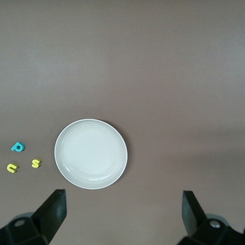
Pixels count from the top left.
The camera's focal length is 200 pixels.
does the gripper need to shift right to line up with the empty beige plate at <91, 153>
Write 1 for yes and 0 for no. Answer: 0
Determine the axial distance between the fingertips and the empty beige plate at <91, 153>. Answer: About 0.384 meters.
